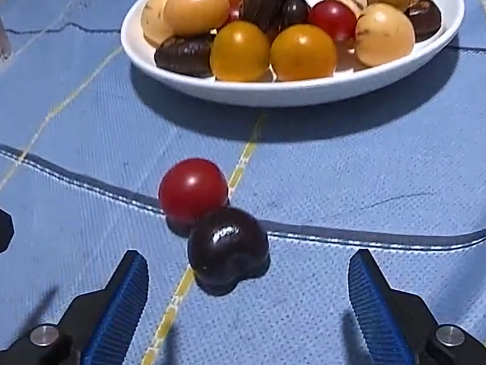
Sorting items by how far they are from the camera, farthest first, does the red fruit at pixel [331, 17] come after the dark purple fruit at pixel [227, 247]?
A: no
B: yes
A
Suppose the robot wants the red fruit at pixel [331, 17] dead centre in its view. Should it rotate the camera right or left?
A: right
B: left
A
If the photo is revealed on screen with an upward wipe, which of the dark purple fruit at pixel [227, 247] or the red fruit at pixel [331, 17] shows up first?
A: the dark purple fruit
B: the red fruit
A
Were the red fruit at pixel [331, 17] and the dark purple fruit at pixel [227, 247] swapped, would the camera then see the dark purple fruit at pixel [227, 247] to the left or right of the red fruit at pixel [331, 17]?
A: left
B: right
B
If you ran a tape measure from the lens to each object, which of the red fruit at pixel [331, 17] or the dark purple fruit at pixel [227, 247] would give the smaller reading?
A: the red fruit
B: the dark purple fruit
B
